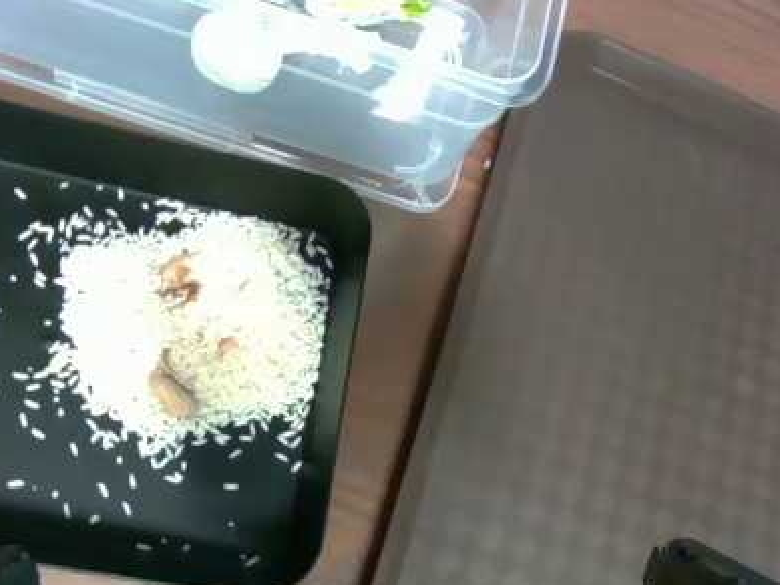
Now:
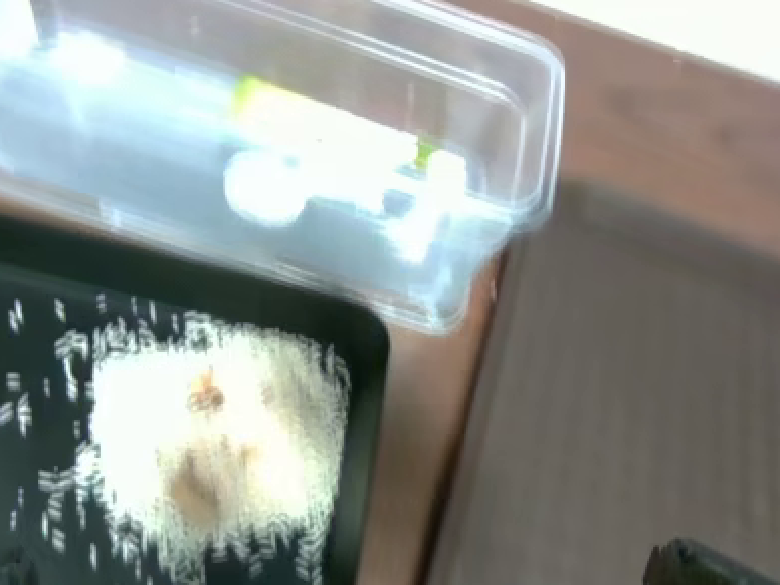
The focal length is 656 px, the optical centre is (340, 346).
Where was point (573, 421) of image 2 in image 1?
[563, 304]
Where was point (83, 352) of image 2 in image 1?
[49, 245]
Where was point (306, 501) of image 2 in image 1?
[285, 390]
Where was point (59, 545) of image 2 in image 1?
[38, 435]
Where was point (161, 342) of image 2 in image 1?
[132, 234]
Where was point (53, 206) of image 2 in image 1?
[3, 74]
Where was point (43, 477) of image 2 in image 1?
[17, 372]
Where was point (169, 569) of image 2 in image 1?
[150, 457]
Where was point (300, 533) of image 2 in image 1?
[279, 421]
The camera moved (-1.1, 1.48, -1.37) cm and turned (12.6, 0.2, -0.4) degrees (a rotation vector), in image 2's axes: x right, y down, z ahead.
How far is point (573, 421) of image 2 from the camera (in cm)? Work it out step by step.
In image 1: (563, 304)
Lens distortion: small
Corrected for the turn = (563, 304) rotated by (-12.6, -0.2, 0.4) degrees = (563, 451)
Parallax in y = 451 - 421 = 30 px
Pixels from centre = 451 - 346 = 105 px
Depth = (focal length * move down - pixels from centre * move ahead) / parallax = (656 * 1.48 - 105 * (-1.37)) / 30 = (970.88 - (-143.85)) / 30 = 1114.73 / 30 = 37.2 cm
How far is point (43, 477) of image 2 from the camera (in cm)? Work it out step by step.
In image 1: (17, 372)
Lens distortion: small
Corrected for the turn = (17, 372) rotated by (-12.6, -0.2, 0.4) degrees = (3, 518)
Parallax in y = 518 - 477 = 41 px
Pixels from centre = 518 - 346 = 172 px
Depth = (focal length * move down - pixels from centre * move ahead) / parallax = (656 * 1.48 - 172 * (-1.37)) / 41 = (970.88 - (-235.64)) / 41 = 1206.52 / 41 = 29.4 cm
